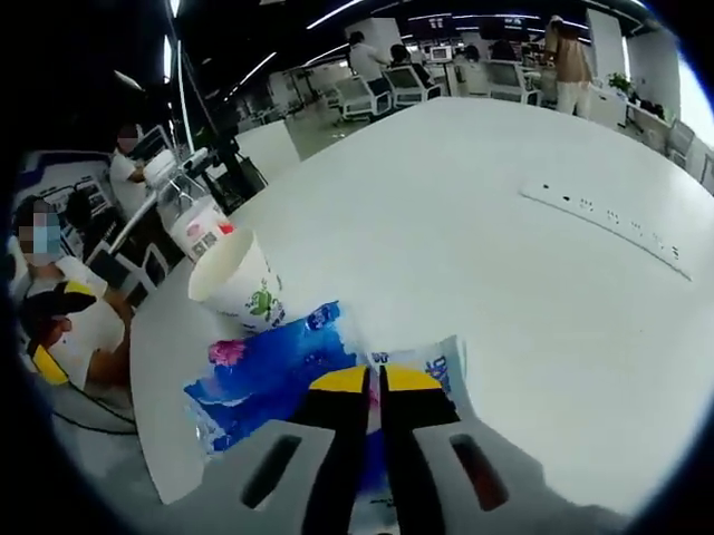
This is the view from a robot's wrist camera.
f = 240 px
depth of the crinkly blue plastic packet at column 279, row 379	138 mm
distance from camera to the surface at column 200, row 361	186 mm
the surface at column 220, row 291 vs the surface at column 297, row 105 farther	the surface at column 297, row 105
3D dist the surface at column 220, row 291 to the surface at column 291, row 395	84 mm
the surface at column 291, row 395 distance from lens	135 mm
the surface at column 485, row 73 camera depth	1558 mm
